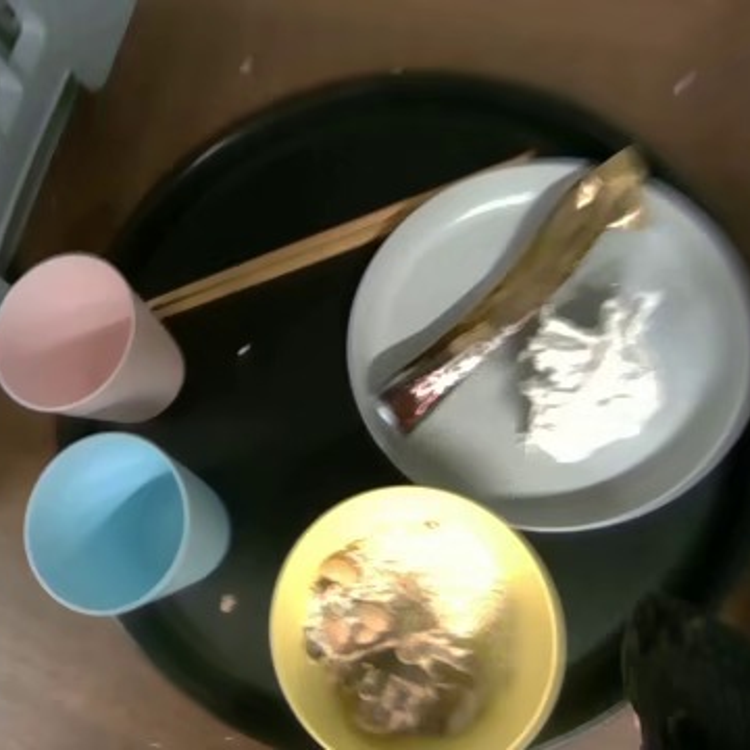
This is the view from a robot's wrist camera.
The forward distance from the fingertips along the gripper's pointing direction to the round yellow bowl at column 415, row 623 is 16.3 centimeters.
Looking through the wrist camera, the vertical separation between the gripper's forward line and the round yellow bowl at column 415, row 623 is 16.3 centimeters down.
In this image, the round yellow bowl at column 415, row 623 sits on the gripper's right.
